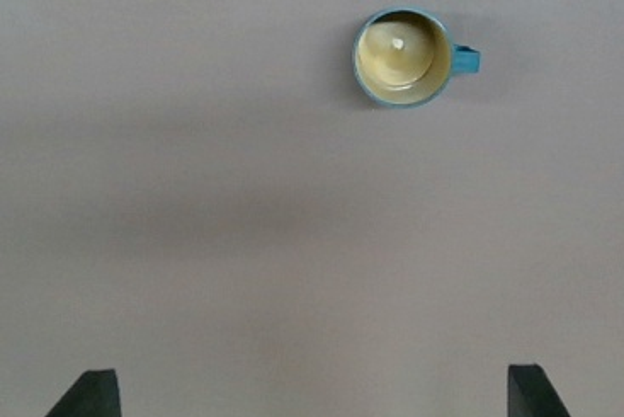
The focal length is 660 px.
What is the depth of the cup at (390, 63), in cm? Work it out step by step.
Physical size ≈ 9.1 cm
Opposite edges: (359, 83), (446, 30)
Size in pixels = √((446 − 359)² + (83 − 30)²) = 102 px
Depth = focal length × physical size ÷ size in pixels = 660 × 9.1 ÷ 102 = 58.9 cm
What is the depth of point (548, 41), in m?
0.62
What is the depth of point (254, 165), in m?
0.65
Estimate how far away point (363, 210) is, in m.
0.66
